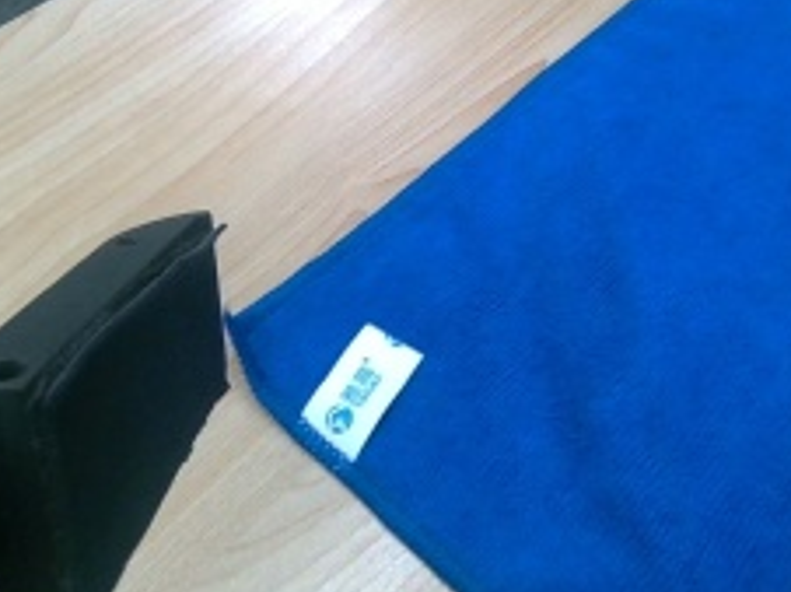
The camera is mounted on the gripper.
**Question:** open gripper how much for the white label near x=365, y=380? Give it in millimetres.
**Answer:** It's about 18 mm across.

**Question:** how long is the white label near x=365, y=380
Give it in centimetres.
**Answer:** About 3.4 cm.

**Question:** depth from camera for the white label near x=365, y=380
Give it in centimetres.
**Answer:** Around 21.9 cm.

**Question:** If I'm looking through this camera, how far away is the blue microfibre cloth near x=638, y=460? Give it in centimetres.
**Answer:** Somewhere near 20.3 cm.

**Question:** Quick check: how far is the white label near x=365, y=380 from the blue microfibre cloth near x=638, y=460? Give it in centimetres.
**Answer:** It comes to 7.9 cm.

